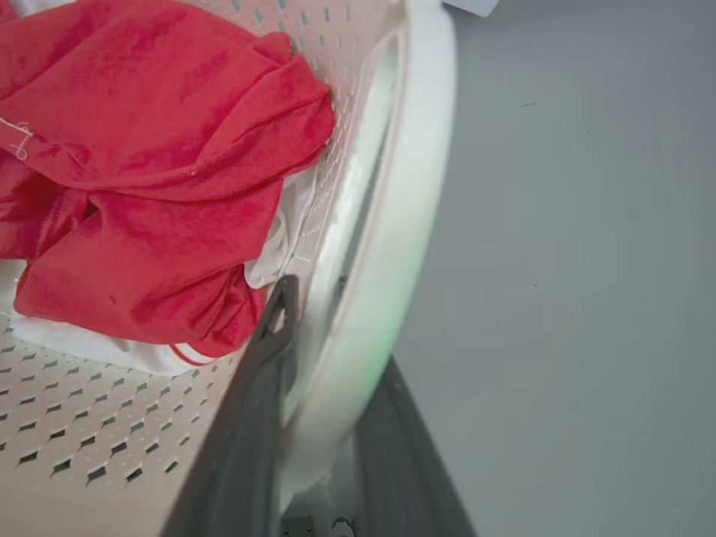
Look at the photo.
Estimate how far from the lens the point at (512, 385) is.
Answer:
14.9 inches
Report the depth value at the point at (690, 514).
Answer:
14.8 inches
What's the distance to the point at (42, 203) from the camera position?
Answer:
7.3 inches
What is the depth value of the point at (27, 359)?
Answer:
7.2 inches
Estimate the camera's range to the point at (27, 269).
Answer:
7.5 inches
Let me know how far beyond the point at (257, 130) the point at (542, 254) sits along the viewing direction.
Answer:
9.6 inches
